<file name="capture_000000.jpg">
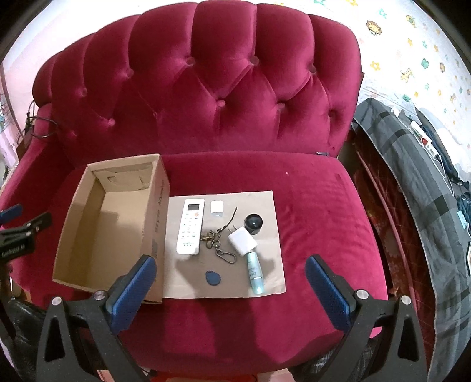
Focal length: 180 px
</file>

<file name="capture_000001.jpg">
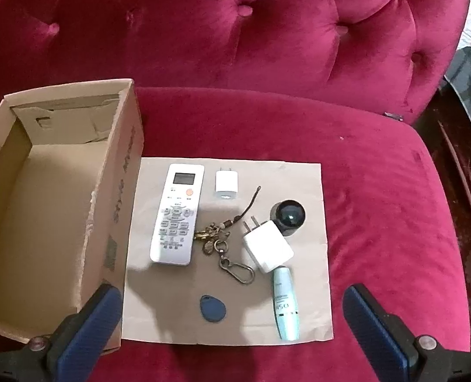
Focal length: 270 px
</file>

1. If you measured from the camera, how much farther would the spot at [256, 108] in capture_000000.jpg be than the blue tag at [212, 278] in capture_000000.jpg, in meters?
0.126
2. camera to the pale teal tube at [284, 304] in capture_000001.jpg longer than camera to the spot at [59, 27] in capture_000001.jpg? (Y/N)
N
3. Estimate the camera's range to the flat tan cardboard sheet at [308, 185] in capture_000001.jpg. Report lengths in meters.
0.367
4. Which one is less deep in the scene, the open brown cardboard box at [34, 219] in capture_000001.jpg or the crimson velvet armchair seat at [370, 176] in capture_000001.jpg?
open brown cardboard box
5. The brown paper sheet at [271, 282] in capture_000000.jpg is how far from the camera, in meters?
0.337
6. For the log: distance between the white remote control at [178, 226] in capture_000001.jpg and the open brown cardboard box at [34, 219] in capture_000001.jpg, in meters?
0.215
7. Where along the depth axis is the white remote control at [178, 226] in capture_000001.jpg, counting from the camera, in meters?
0.304
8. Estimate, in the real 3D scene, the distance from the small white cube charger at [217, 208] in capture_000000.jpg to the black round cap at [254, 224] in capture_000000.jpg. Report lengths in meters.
0.089
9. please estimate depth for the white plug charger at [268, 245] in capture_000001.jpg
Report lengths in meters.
0.303
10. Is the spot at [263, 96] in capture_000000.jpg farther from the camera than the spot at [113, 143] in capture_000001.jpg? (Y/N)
Y
